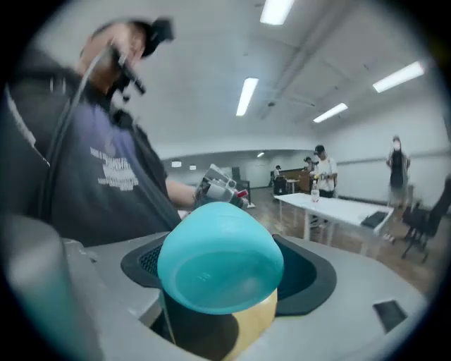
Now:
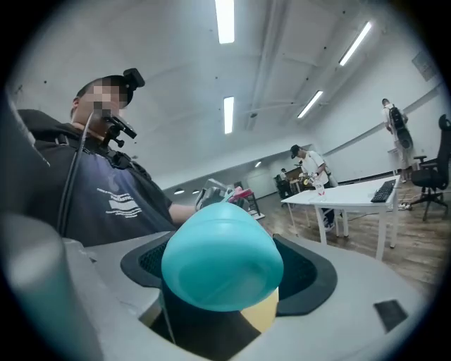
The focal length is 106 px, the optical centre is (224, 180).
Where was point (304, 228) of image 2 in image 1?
[290, 227]
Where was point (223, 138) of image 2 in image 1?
[233, 120]
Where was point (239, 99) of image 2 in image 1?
[262, 84]
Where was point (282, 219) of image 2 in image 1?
[271, 214]
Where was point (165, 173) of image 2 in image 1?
[164, 142]
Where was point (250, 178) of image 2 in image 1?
[249, 166]
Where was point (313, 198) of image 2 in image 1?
[306, 203]
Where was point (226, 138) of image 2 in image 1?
[236, 120]
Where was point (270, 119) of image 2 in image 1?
[286, 114]
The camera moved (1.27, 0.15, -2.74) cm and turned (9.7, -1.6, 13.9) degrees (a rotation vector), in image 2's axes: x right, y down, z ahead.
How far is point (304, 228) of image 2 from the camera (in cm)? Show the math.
Same point in image 1: (290, 227)
Lens distortion: too large to triangulate
Estimated depth ≈ 195.5 cm
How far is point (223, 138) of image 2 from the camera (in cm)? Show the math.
Same point in image 1: (233, 120)
Lens distortion: small
Without the rotation = (233, 120) rotated by (-9.7, 1.6, -13.9) degrees = (224, 141)
Disparity in y = 141 - 138 = 3 px, too small to triangulate
Estimated depth ≈ 442.9 cm
